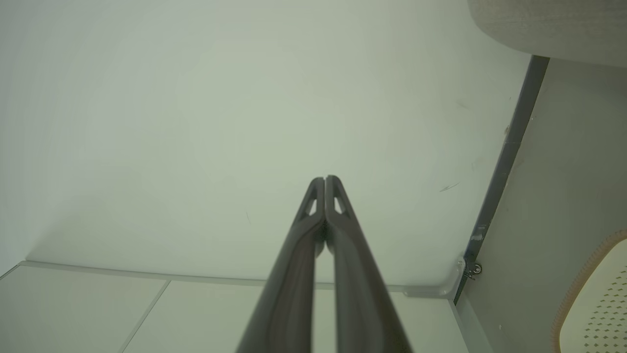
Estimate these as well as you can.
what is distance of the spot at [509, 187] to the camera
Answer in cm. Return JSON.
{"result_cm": 73}
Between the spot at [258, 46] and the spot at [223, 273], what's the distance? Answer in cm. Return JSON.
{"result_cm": 88}
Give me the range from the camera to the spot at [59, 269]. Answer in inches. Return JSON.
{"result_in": 44}
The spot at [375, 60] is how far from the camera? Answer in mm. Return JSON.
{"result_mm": 620}
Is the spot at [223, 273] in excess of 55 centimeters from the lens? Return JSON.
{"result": true}
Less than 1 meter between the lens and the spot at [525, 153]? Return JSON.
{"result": true}
